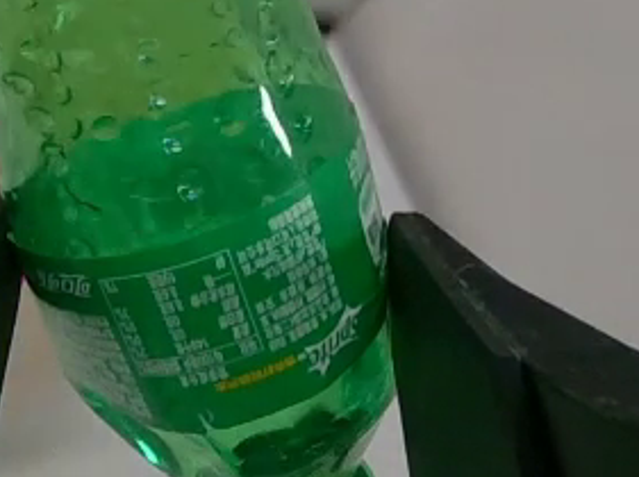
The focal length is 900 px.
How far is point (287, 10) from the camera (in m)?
0.131
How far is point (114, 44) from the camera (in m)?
0.122
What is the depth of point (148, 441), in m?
0.135
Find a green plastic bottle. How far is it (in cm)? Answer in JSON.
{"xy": [164, 123], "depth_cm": 12.1}
